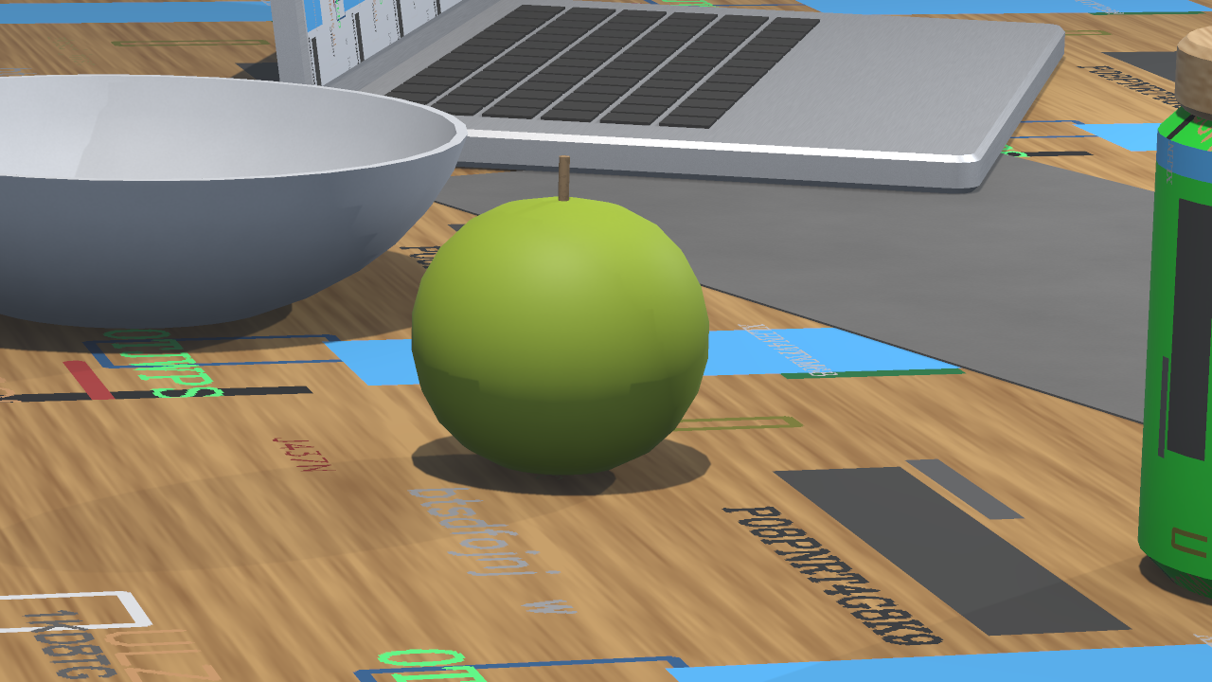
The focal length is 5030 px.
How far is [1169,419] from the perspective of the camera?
1.056 m

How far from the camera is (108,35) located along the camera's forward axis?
1.846m

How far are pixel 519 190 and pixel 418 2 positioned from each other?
221 millimetres

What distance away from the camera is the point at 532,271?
1.126 metres

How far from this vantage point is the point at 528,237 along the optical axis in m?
1.132

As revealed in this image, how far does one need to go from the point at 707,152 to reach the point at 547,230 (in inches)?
16.86

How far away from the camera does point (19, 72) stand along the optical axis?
175.0 centimetres

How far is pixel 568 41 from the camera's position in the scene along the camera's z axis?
176.5 cm

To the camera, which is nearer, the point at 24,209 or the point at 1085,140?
the point at 24,209

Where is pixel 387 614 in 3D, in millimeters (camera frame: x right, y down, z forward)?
(-45, 56, 1028)

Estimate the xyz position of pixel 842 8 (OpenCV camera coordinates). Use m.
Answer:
(0.093, -0.130, 1.972)

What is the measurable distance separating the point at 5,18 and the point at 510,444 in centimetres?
78.8

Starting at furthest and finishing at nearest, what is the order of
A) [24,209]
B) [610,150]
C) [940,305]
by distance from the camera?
[610,150] > [940,305] > [24,209]

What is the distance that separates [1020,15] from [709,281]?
598mm

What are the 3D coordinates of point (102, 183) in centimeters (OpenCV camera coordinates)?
(-12.5, -3.9, 125.3)

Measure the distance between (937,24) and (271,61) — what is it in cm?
24.7

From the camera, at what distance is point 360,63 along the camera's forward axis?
64.96 inches

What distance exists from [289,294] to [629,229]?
0.190 meters

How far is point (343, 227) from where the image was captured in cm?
128.9

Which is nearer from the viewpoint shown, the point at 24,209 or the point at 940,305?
the point at 24,209

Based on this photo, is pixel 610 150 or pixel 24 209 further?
pixel 610 150

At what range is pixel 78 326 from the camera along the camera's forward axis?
4.304ft

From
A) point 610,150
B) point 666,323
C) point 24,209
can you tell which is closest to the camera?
point 666,323
